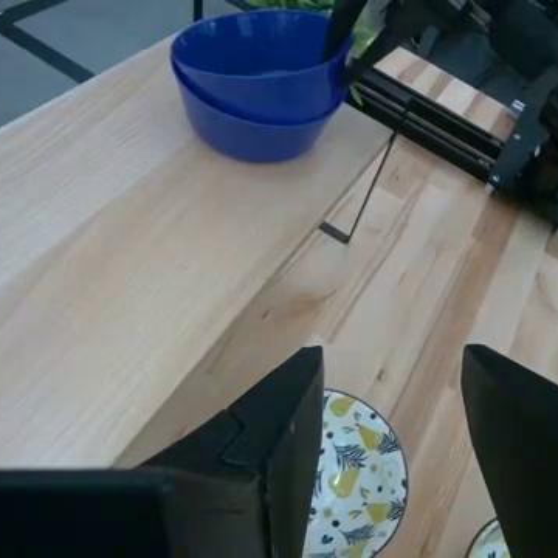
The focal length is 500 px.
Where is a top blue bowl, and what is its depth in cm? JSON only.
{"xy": [247, 55], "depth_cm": 36.6}
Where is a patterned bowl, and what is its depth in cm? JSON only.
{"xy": [360, 479], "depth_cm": 38.3}
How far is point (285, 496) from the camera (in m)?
0.070
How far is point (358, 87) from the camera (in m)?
0.680
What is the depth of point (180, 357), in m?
0.266
